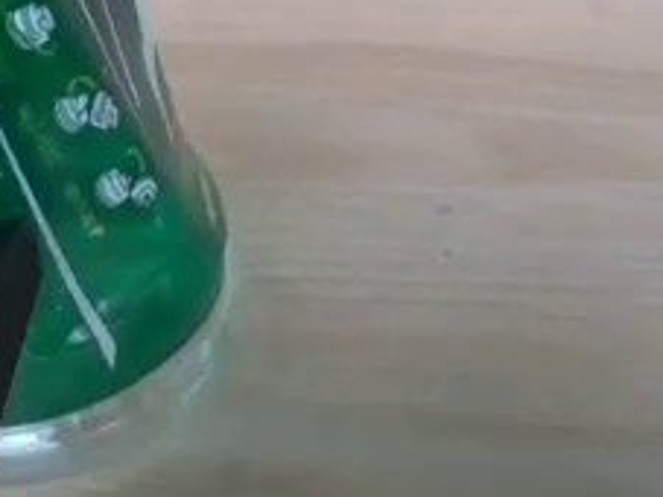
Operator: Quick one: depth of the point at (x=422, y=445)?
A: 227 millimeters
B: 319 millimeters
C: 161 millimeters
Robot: C
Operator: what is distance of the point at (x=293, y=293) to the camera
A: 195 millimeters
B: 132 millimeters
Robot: A
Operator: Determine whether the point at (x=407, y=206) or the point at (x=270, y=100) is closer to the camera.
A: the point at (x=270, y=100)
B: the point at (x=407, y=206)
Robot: B
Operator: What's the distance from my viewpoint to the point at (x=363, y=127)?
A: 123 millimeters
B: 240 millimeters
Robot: B
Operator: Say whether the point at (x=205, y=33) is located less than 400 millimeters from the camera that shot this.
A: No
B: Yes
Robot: B
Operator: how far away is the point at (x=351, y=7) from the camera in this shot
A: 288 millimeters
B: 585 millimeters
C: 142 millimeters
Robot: A
